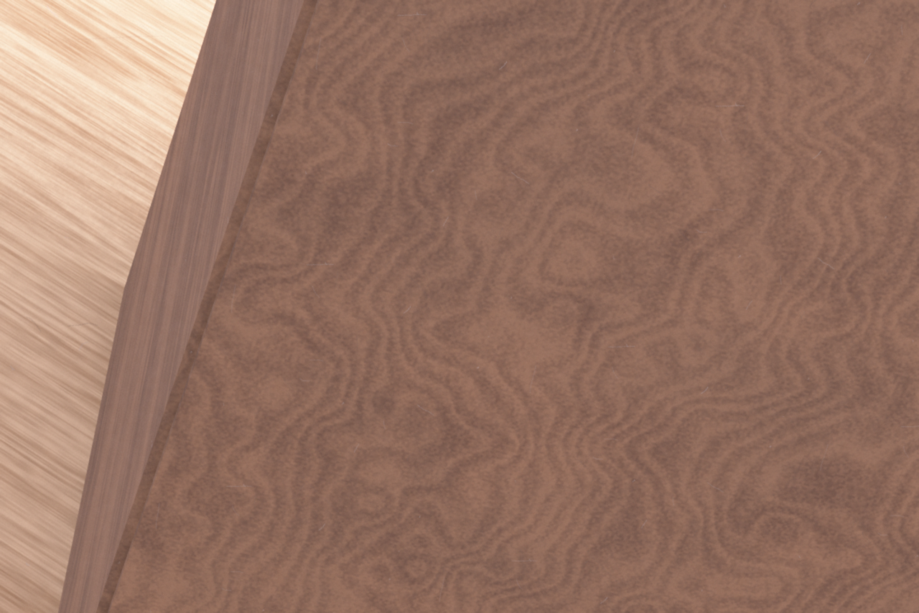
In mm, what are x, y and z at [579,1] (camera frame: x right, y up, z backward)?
(32, 81, -883)

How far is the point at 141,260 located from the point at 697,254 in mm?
428

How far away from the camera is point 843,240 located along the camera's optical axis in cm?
92.9

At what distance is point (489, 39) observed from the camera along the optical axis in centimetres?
89.2

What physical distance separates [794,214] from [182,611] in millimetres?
243

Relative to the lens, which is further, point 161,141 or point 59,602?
point 161,141

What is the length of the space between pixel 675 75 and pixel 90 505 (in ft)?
1.31

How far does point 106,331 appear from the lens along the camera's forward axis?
4.464 feet

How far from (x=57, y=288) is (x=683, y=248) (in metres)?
0.49

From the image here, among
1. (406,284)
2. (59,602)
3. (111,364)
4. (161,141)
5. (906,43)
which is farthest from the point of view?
(161,141)

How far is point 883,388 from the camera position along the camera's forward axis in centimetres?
96.3

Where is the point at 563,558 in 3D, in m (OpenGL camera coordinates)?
(0.032, -0.077, -1.012)

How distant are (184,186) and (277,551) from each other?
0.20 metres

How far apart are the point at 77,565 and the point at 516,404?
276 millimetres

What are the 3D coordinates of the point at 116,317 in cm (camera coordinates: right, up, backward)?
(-14.2, -0.5, -136.9)

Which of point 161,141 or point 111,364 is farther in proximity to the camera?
point 161,141

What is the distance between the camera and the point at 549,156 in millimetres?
916

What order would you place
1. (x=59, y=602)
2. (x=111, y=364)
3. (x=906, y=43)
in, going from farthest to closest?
1. (x=111, y=364)
2. (x=59, y=602)
3. (x=906, y=43)

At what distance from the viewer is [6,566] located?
1.25 meters

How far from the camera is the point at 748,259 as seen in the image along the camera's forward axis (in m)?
0.94

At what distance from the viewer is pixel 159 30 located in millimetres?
1527

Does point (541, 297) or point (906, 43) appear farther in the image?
point (541, 297)

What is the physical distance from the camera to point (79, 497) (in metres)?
1.28
